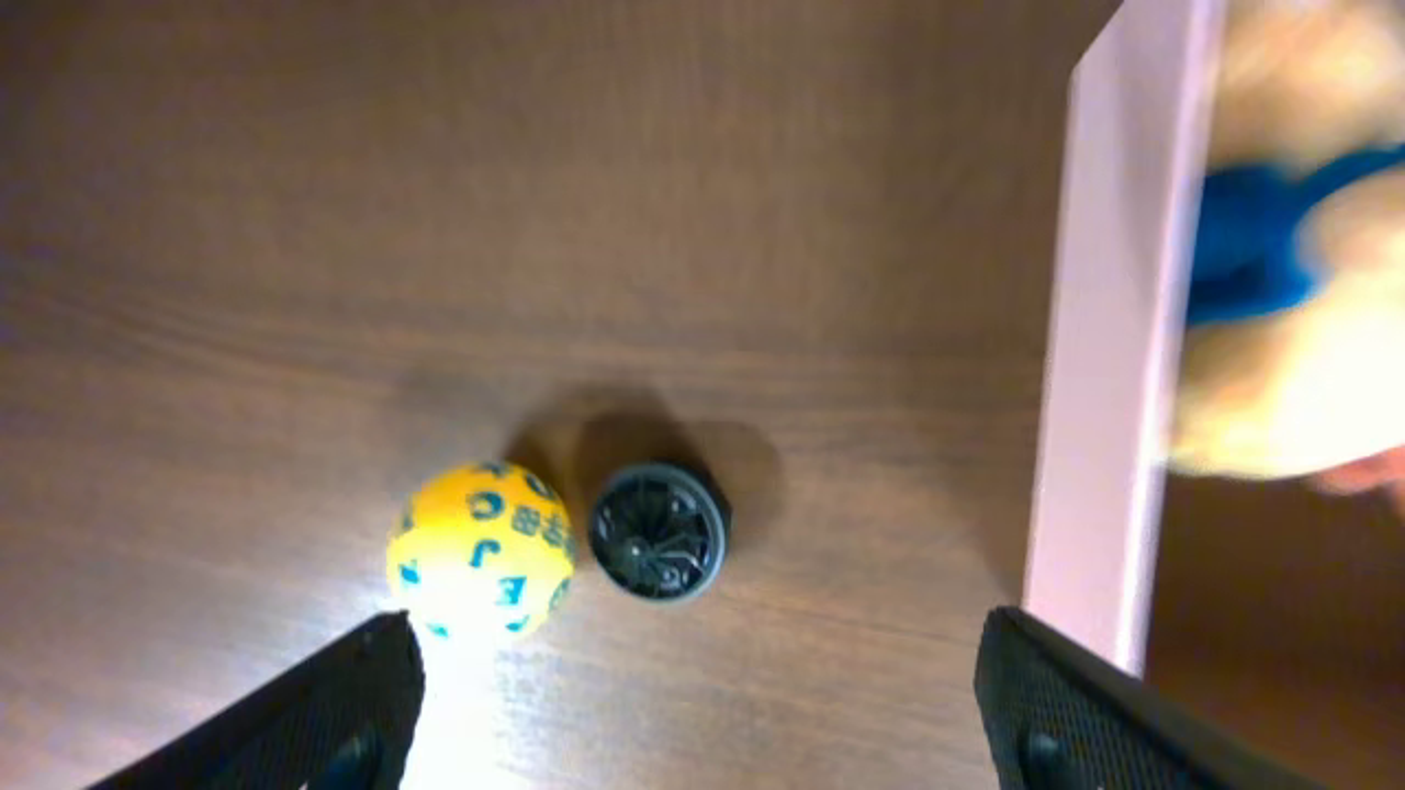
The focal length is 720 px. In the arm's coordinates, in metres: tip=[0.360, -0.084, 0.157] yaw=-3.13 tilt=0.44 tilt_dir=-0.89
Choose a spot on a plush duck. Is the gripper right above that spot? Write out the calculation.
Plush duck: pixel (1289, 393)
Going straight down, the gripper lands at: (834, 439)
Offset right in the image ≈ 0.109 m
Offset up in the image ≈ 0.027 m
Image right, in the arm's axes = (cos(yaw), sin(yaw)) = (cos(-3.13), sin(-3.13)) = (-1.000, -0.012)
Image up, in the arm's axes = (-sin(yaw), cos(yaw)) = (0.012, -1.000)
Move = offset right * image right + offset up * image up = 0.109 * (-1.000, -0.012) + 0.027 * (0.012, -1.000) = (-0.109, -0.028) m
New position = tip + move = (0.360, -0.084) + (-0.109, -0.028) = (0.251, -0.112) m
Distance to move = sqrt((-0.109)^2 + (-0.028)^2) = 0.113 m
Lined up (within 0.02 m)? 0.113 >= 0.02, so no
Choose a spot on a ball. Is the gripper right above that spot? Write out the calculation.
Ball: pixel (479, 556)
Going straight down, the gripper lands at: (834, 439)
Offset right in the image ≈ -0.109 m
Offset up in the image ≈ -0.036 m
Image right, in the arm's axes = (cos(yaw), sin(yaw)) = (cos(-3.13), sin(-3.13)) = (-1.000, -0.012)
Image up, in the arm's axes = (-sin(yaw), cos(yaw)) = (0.012, -1.000)
Move = offset right * image right + offset up * image up = -0.109 * (-1.000, -0.012) + (-0.036) * (0.012, -1.000) = (0.109, 0.037) m
New position = tip + move = (0.360, -0.084) + (0.109, 0.037) = (0.469, -0.047) m
Distance to move = sqrt(0.109^2 + 0.037^2) = 0.115 m
Lined up (within 0.02 m)? 0.115 >= 0.02, so no
